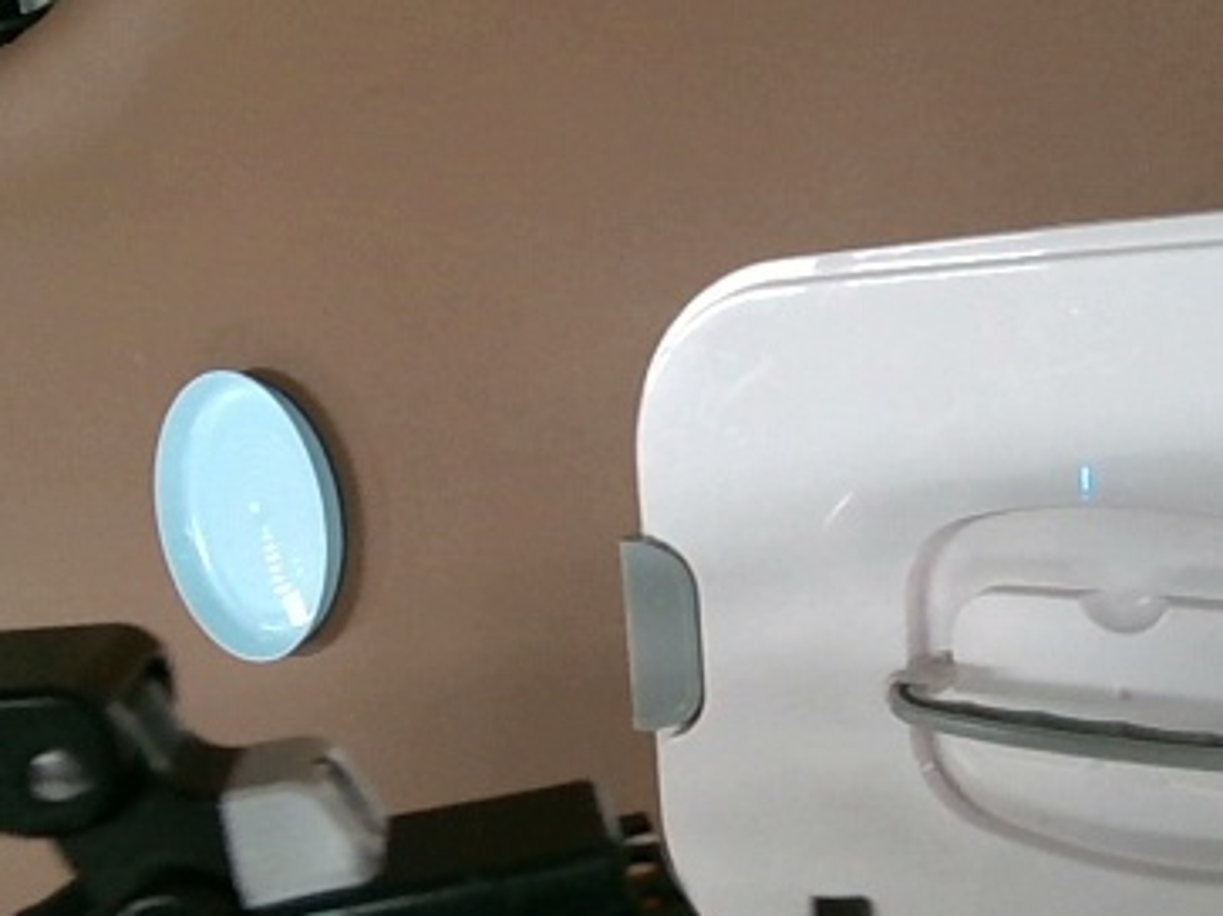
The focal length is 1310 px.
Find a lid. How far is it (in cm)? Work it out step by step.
Position in the image: (251, 503)
Edges: (234, 376), (265, 657)
Size in the image = sqrt((265 - 234)^2 + (657 - 376)^2) = 283 px
Actual size ≈ 18.3 cm
Depth = focal length * actual size / size in the image = 1310 * 18.3 / 283 = 84.7 cm
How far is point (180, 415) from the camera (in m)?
0.858
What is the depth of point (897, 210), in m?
0.530
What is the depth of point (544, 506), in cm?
67.7
